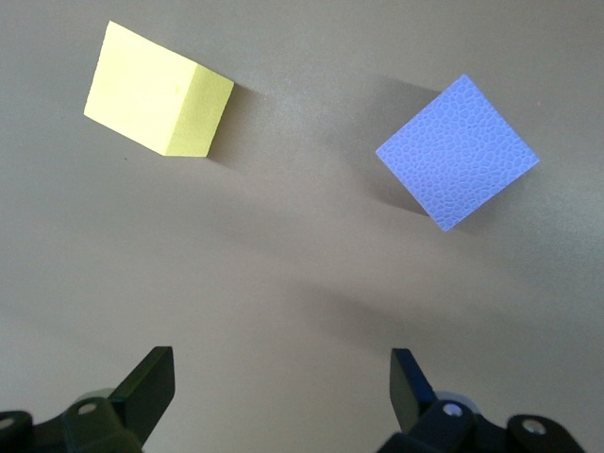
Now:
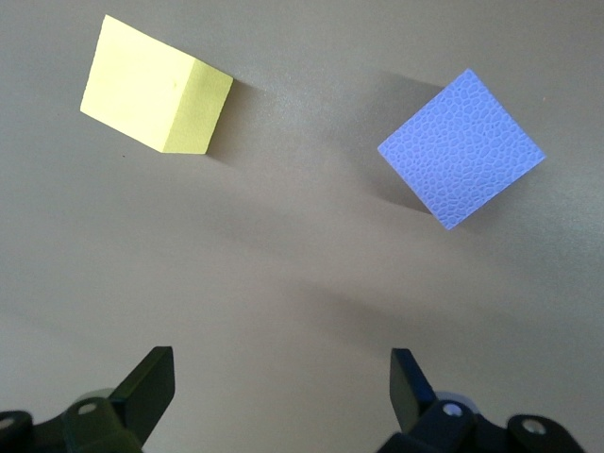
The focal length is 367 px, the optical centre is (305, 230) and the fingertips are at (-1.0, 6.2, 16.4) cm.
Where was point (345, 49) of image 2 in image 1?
[344, 54]
